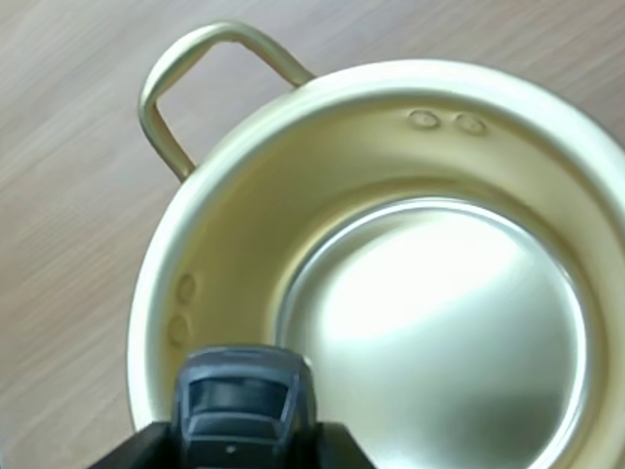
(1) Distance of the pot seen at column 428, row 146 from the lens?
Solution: 7.3 in
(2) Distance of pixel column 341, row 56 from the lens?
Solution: 10.1 in
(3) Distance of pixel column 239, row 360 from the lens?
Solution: 4.2 in
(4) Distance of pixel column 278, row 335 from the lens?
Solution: 9.0 in
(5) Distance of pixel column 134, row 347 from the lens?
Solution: 7.5 in
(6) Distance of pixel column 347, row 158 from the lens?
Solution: 7.7 in
